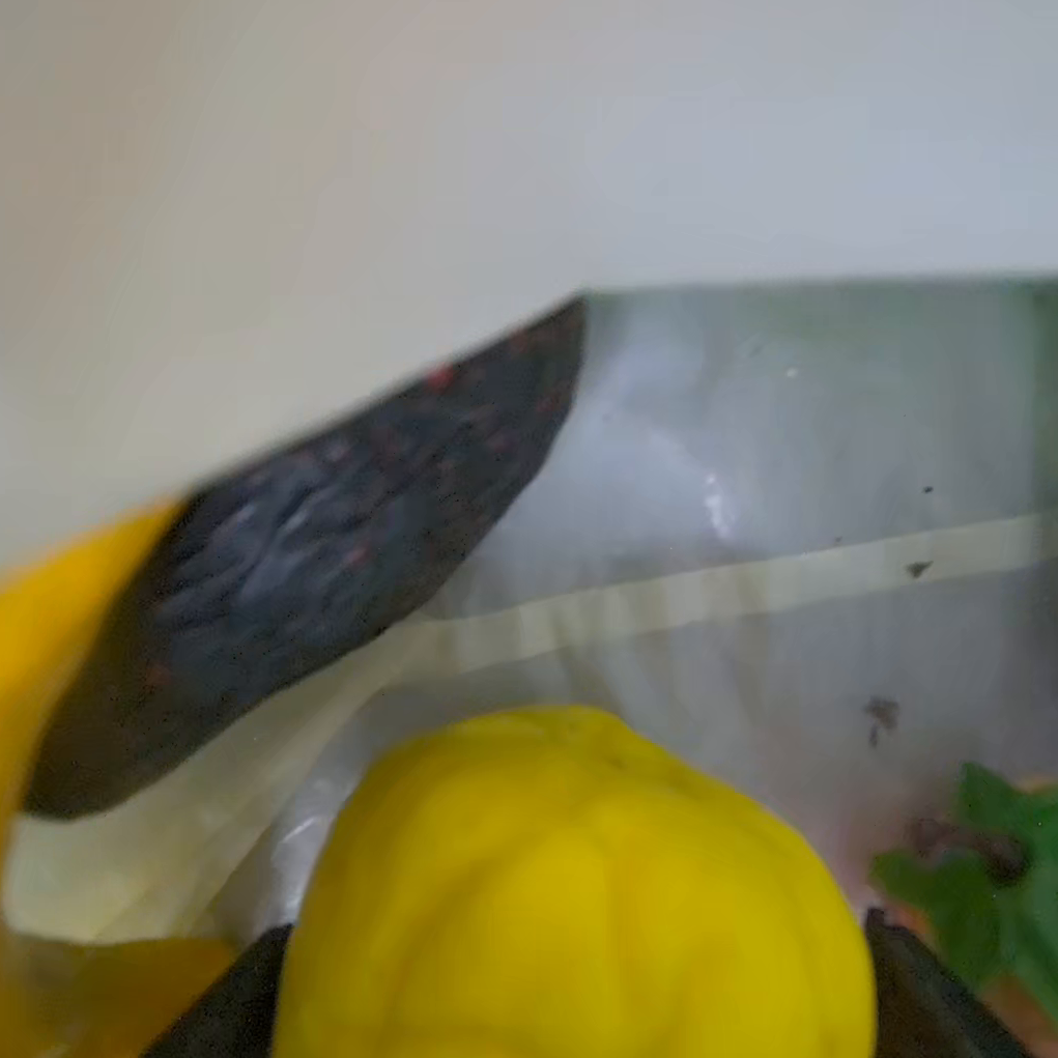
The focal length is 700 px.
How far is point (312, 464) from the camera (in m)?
0.062
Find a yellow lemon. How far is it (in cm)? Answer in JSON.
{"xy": [580, 984], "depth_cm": 6.6}
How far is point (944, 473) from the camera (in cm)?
12.3
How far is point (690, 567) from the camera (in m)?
0.117
